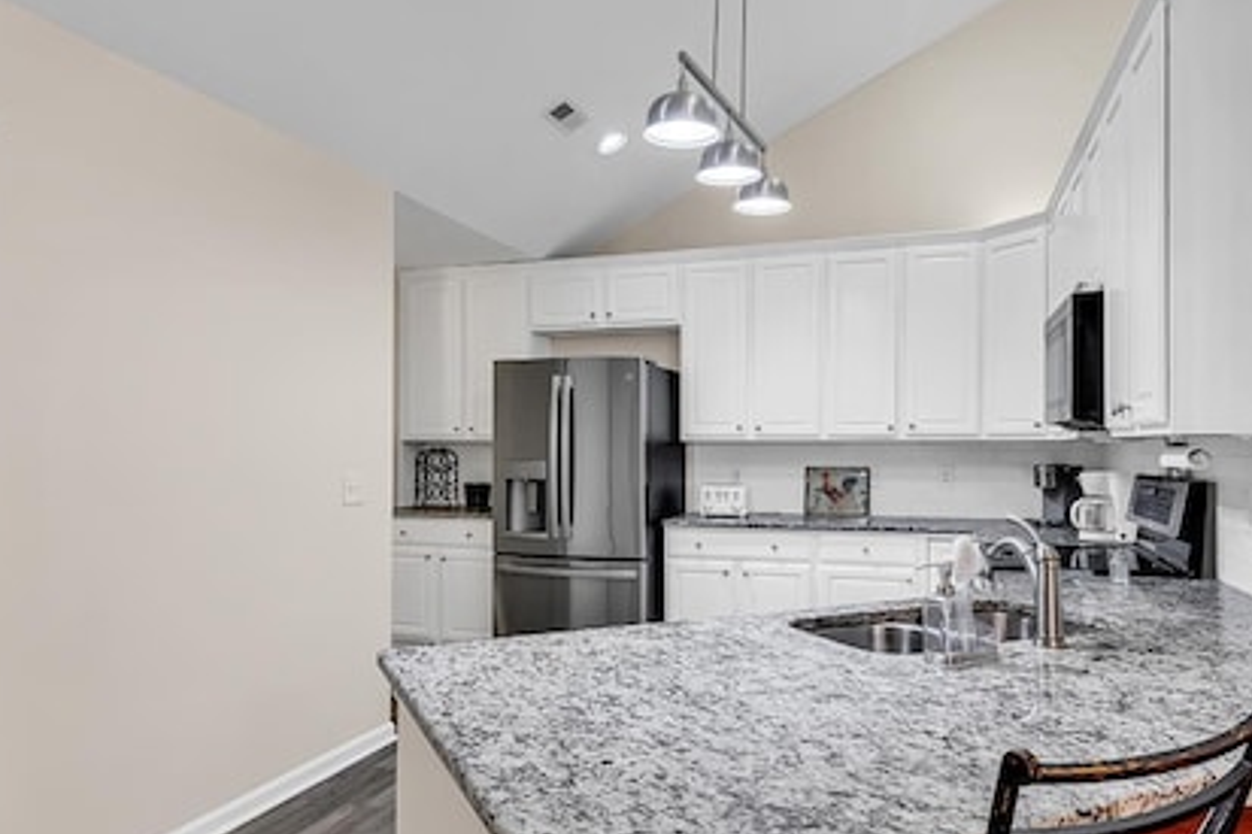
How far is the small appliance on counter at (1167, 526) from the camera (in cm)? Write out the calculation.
Endpoints: (1172, 473), (1173, 577)
Real size ~ 32.5 cm
Size in pixels = sqrt((1173 - 1172)**2 + (577 - 473)**2) = 104 px
Focal length ~ 930 px
Depth = focal length * real size / size in pixels = 930 * 32.5 / 104 = 290.6 cm
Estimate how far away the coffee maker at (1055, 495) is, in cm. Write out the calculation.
Endpoints: (1057, 463), (1057, 528)
Real size ~ 33.0 cm
Size in pixels = 528 - 463 = 65 px
Depth = focal length * real size / size in pixels = 930 * 33.0 / 65 = 472.2 cm
